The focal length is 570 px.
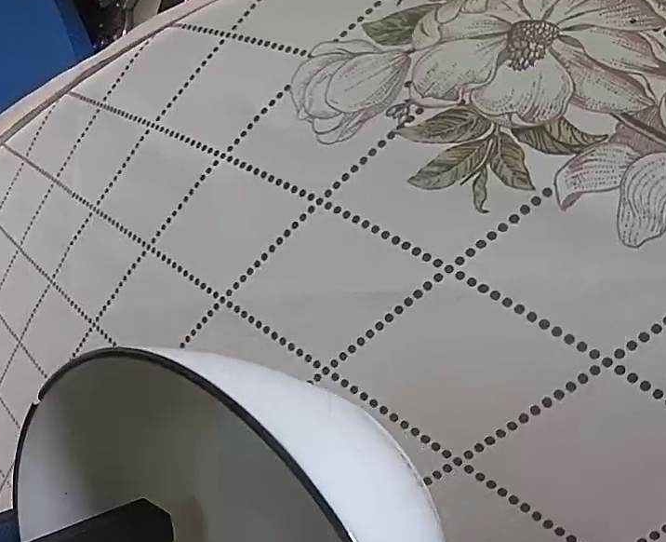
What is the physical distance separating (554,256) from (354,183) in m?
0.084

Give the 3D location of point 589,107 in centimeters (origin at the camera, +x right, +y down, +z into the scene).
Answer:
(8.4, -6.0, 18.0)

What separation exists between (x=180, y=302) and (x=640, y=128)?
0.212m

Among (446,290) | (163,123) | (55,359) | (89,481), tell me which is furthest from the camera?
(55,359)

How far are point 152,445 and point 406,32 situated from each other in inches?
7.11

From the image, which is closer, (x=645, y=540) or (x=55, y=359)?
(x=645, y=540)

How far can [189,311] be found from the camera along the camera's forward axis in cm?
27.1

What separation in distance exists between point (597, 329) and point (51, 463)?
0.165 meters

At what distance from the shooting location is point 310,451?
8.9cm

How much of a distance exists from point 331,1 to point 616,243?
0.542ft

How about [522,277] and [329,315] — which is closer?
[522,277]

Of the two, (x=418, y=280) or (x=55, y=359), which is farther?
(x=55, y=359)

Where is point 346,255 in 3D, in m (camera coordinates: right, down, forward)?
(0.005, -0.006, 0.225)

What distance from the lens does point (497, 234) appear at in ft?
0.633

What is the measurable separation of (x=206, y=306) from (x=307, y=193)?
7.2 cm

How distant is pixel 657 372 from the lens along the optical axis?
158 millimetres

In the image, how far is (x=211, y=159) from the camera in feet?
0.894

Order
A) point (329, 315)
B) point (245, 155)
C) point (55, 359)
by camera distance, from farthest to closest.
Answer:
point (55, 359)
point (245, 155)
point (329, 315)

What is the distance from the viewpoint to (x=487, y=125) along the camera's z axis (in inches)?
7.84

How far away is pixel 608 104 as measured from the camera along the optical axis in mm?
176

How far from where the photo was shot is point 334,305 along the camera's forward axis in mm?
226

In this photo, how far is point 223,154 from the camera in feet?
0.882

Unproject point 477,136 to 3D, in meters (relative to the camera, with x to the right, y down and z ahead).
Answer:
(0.050, -0.050, 0.201)
